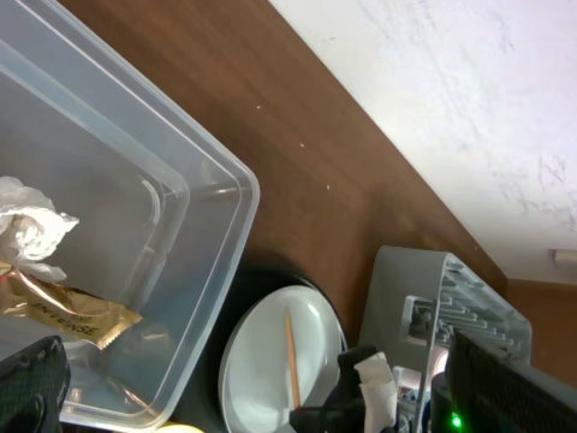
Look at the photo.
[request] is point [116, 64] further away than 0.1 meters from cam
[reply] Yes.
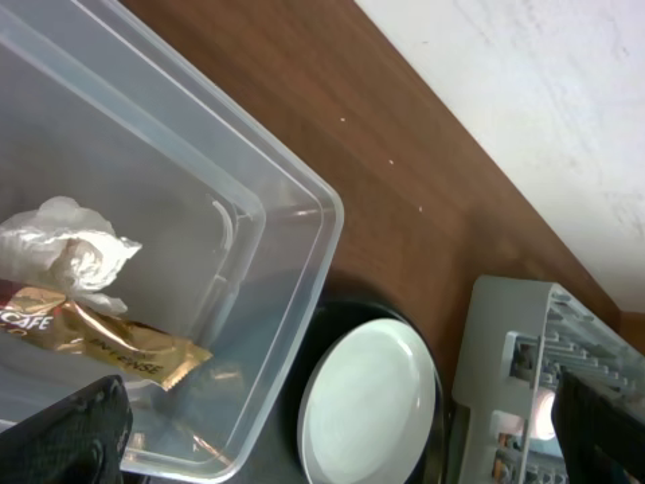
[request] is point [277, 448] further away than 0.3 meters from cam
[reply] Yes.
